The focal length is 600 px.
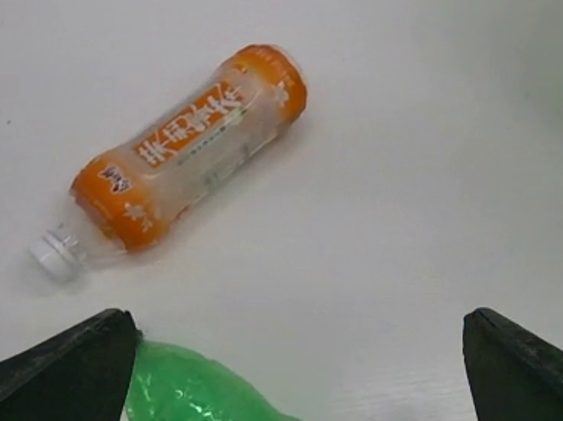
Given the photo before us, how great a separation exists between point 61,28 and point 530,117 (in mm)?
401

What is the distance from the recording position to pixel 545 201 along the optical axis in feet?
1.565

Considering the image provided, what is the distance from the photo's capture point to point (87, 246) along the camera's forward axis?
404mm

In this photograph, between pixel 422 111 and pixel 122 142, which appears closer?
pixel 122 142

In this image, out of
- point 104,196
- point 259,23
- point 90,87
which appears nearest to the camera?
point 104,196

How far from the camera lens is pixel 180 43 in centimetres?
50.8

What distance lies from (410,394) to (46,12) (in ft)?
1.351

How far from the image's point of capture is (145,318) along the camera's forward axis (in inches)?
15.42

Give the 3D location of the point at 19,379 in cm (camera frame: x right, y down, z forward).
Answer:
(-4.3, 2.8, 9.9)

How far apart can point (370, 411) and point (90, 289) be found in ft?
0.657

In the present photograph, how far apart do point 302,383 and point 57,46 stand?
32.5 centimetres

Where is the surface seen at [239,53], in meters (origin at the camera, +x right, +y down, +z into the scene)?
(-0.029, -0.111, 0.436)

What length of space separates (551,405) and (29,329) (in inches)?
14.02

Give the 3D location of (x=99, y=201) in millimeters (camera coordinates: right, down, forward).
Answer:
(-110, -5, 371)

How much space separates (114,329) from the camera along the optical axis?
13.9 centimetres

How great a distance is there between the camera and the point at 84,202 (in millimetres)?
383

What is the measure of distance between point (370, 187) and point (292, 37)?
158 mm

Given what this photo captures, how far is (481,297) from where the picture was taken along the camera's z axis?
42.8 cm

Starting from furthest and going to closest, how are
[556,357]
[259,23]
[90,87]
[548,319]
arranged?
[259,23]
[90,87]
[548,319]
[556,357]

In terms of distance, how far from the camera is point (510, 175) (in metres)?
0.485

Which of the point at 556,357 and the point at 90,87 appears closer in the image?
the point at 556,357

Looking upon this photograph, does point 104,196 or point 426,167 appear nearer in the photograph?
point 104,196

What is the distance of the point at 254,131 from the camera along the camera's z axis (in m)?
0.421
